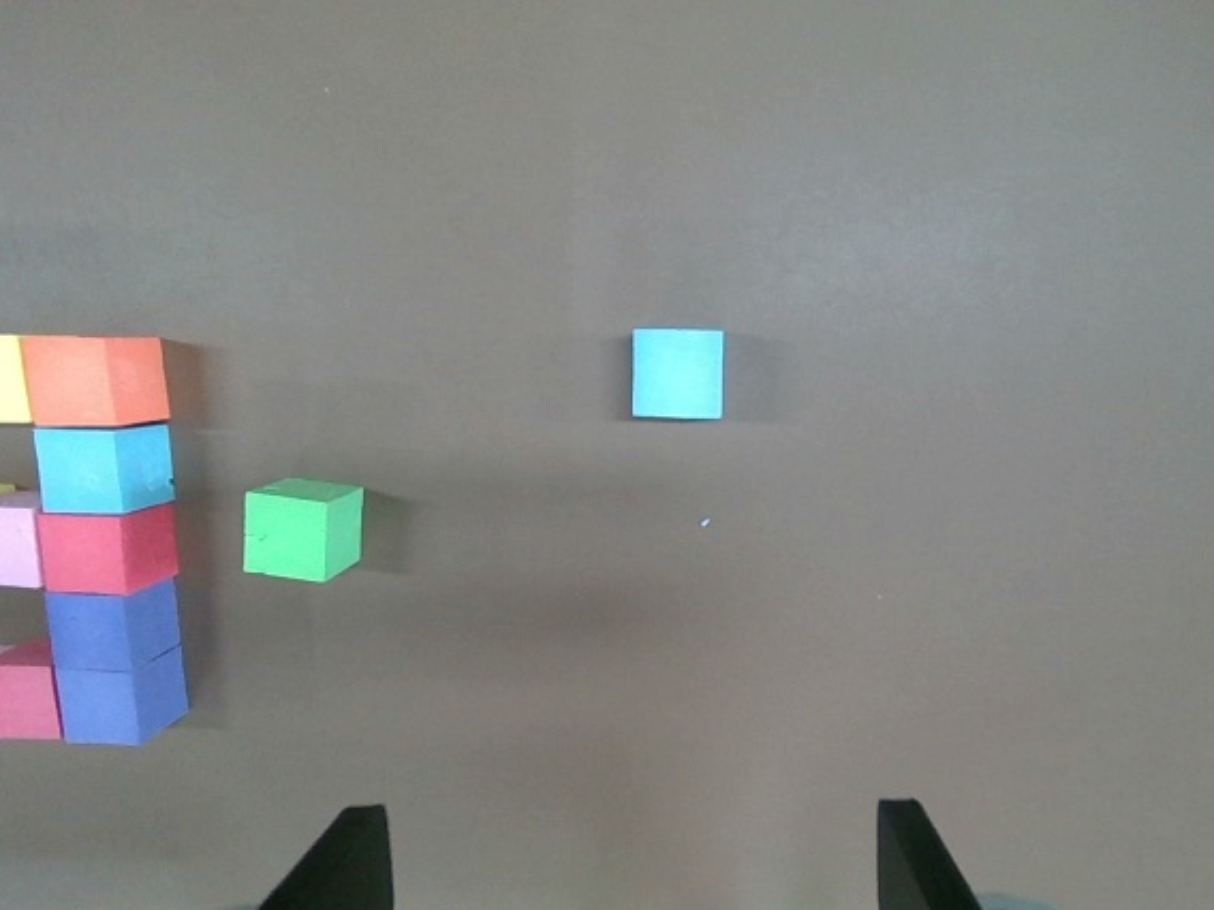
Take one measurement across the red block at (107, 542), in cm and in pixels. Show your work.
True span ≈ 5.8 cm
Opposite edges: (106, 515), (111, 592)
Span in pixels = sqrt((111 - 106)^2 + (592 - 515)^2) = 77 px
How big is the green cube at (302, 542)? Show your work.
True span ≈ 7.4 cm
Opposite edges: (300, 579), (306, 480)
Span in pixels = sqrt((306 - 300)^2 + (579 - 480)^2) = 99 px
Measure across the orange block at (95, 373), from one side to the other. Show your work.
True span ≈ 6.1 cm
Opposite edges: (95, 338), (95, 426)
Span in pixels = 426 - 338 = 88 px
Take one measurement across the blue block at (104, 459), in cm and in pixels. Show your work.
True span ≈ 5.9 cm
Opposite edges: (103, 430), (106, 511)
Span in pixels = sqrt((106 - 103)^2 + (511 - 430)^2) = 81 px
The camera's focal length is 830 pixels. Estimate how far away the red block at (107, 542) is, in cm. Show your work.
Distance from the camera = focal length * true span / span in pixels = 830 * 5.8 / 77 = 62.5 cm
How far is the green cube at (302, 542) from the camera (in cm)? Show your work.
Distance from the camera = focal length * true span / span in pixels = 830 * 7.4 / 99 = 62.0 cm
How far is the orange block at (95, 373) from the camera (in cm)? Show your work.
Distance from the camera = focal length * true span / span in pixels = 830 * 6.1 / 88 = 57.5 cm
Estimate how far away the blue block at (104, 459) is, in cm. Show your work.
Distance from the camera = focal length * true span / span in pixels = 830 * 5.9 / 81 = 60.5 cm
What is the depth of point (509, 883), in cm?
70.7
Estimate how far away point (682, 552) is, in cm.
64.1
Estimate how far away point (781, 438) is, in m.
0.620
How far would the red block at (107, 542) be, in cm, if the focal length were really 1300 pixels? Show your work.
Distance from the camera = focal length * true span / span in pixels = 1300 * 5.8 / 77 = 97.9 cm
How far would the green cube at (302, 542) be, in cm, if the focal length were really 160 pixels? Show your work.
Distance from the camera = focal length * true span / span in pixels = 160 * 7.4 / 99 = 12.0 cm
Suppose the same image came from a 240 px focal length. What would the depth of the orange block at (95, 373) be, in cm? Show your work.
Distance from the camera = focal length * true span / span in pixels = 240 * 6.1 / 88 = 16.6 cm
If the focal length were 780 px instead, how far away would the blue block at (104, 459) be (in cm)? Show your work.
Distance from the camera = focal length * true span / span in pixels = 780 * 5.9 / 81 = 56.8 cm
